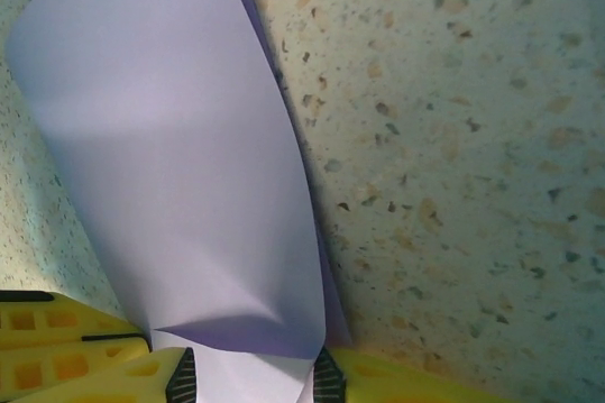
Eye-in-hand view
> Compute the depth of the paper at pixel (140, 66) in camera coordinates. Use meters. Just the number.
0.115
> The paper at pixel (140, 66) sideways from the fingers: how far, in meters? Just the number. Use signs: + is right.
-0.030
